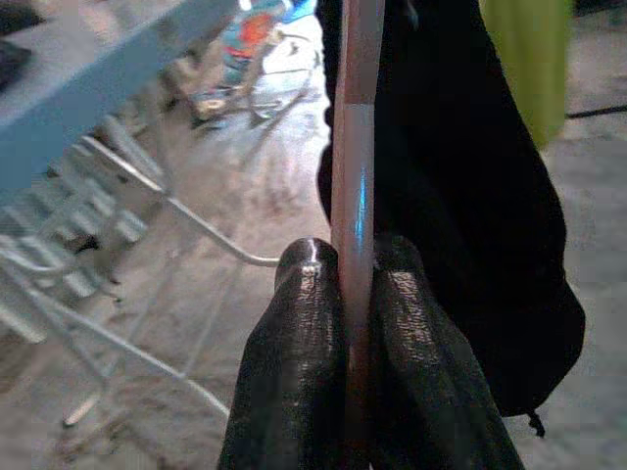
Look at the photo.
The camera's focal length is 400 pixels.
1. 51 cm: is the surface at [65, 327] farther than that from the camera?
Yes
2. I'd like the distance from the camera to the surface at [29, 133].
30.2 cm
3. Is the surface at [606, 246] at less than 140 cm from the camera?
Yes
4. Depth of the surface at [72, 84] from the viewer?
33.5 cm
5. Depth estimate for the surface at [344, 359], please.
6.0 cm
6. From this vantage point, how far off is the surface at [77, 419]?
96.4 cm
